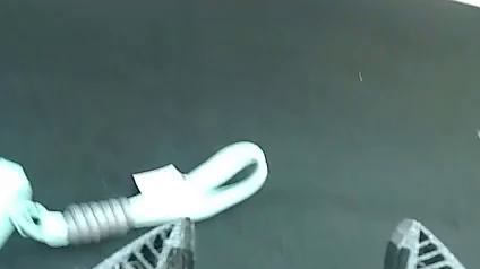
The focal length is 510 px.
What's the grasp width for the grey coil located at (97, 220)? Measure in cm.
2.2
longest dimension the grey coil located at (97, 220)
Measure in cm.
3.4
